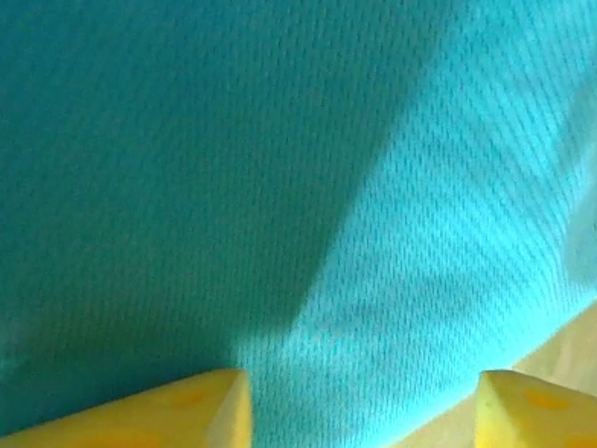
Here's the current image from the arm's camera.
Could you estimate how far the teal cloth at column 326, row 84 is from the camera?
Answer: 3.3 in.
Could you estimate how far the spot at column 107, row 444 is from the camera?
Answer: 3.0 in.
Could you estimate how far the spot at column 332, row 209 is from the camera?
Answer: 3.7 in.
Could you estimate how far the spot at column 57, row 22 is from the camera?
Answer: 2.5 in.
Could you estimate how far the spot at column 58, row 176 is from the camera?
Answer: 2.7 in.
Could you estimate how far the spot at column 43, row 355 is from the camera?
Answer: 3.0 in.
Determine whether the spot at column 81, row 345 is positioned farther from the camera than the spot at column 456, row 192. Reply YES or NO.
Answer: NO.
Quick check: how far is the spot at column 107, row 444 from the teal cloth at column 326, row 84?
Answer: 2.1 in.
